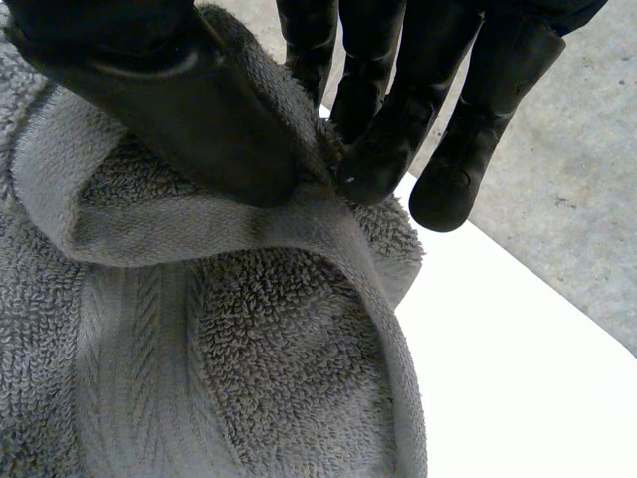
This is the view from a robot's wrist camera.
What's the z-distance of pixel (551, 238) from the camera? Use cm. Round it. Close to 58 centimeters.
Measure the straight-line distance from pixel (551, 238) to pixel (600, 285). Use cm. Round it. Around 9 centimeters.
Looking at this photo, is pixel (601, 355) or pixel (269, 48) farther from where the picture was taken? Probably pixel (269, 48).
Between pixel (557, 294) and pixel (616, 88), which is nearer the lens? The nearer one is pixel (616, 88).
Find the depth of pixel (600, 285). Use cm. Round it. Roughly 57 centimeters.
Depth to pixel (538, 125), please. Use cm. Round it. 55 centimeters, roughly.
What is the distance between pixel (538, 125) and pixel (269, 48), measured point to point? Use cm. Round it. ~48 centimeters
